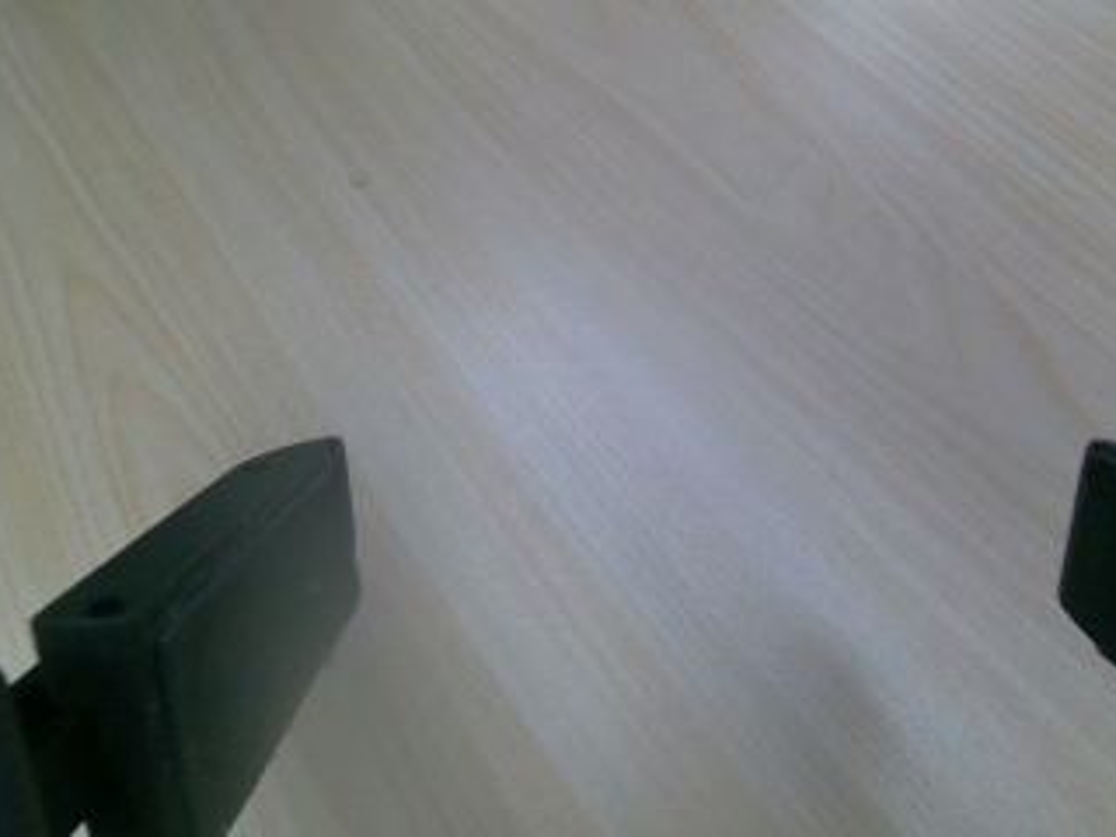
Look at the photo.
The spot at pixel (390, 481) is 0 mm above the table.
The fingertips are 60 mm off the table.
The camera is 165 mm above the table.
